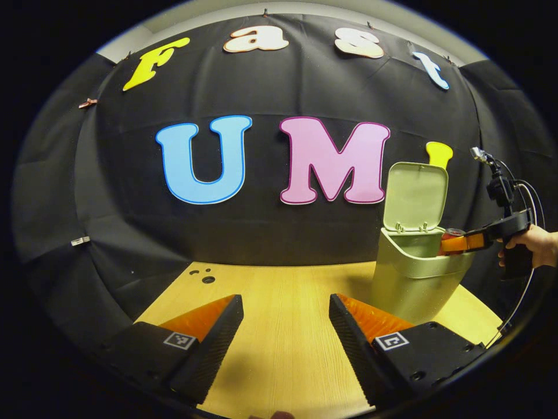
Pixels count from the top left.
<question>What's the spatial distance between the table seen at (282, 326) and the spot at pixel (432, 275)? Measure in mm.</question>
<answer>392</answer>
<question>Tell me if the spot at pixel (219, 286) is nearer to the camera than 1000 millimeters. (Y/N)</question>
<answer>Y</answer>
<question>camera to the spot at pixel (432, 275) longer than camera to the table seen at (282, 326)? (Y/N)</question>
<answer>N</answer>
